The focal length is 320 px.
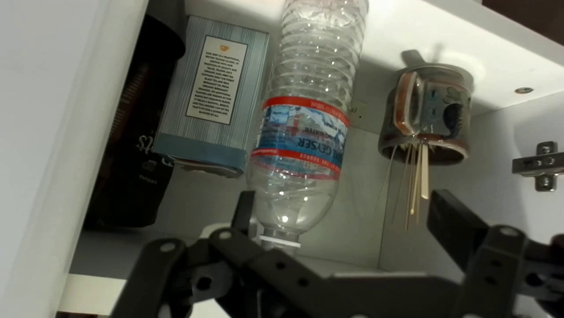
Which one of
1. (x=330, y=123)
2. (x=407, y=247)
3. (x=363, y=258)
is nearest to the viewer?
(x=330, y=123)

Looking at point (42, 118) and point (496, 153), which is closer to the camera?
point (42, 118)

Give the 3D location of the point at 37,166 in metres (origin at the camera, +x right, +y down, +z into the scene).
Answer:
(-0.099, 0.002, 0.130)

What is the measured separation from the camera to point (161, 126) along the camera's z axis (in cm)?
28.2

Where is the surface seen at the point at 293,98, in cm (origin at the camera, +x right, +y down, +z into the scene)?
(0.6, -4.0, 20.4)

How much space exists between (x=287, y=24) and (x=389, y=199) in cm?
35.3

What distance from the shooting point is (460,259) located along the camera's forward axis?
0.133 meters

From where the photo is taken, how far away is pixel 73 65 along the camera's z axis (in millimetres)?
137

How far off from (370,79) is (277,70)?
16.8 centimetres

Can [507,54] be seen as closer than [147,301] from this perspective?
No

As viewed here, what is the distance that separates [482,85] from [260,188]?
10.22 inches

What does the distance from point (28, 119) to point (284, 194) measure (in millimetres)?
129

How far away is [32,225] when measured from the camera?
0.129m

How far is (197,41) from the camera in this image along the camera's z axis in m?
0.292

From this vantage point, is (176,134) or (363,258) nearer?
(176,134)

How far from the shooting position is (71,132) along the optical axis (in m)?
0.136

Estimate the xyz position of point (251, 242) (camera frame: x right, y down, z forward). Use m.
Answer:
(-0.011, 0.028, 0.110)

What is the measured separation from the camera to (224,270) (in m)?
0.114

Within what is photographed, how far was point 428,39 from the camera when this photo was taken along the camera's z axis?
268 mm

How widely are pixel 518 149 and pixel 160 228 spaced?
0.412m

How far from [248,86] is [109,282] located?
0.189 meters

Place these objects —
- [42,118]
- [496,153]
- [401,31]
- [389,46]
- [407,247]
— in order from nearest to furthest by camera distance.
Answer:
[42,118] < [401,31] < [389,46] < [496,153] < [407,247]

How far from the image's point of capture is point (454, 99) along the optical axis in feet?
0.929
